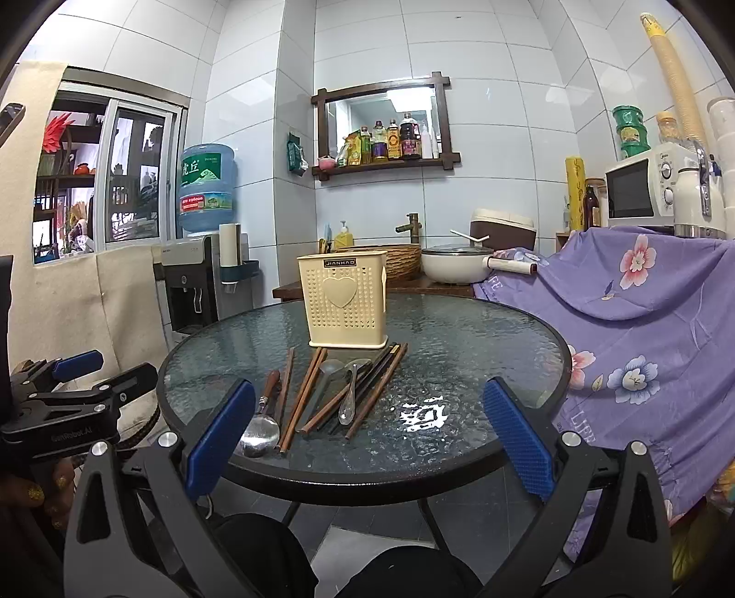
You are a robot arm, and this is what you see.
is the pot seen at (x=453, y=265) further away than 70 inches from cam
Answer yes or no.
no
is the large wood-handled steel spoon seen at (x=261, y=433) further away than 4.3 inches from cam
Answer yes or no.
yes
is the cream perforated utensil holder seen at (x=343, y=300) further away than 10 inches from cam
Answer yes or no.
yes
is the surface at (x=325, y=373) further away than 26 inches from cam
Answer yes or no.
no
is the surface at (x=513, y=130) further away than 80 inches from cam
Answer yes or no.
no
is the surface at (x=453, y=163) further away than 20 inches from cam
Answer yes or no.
yes
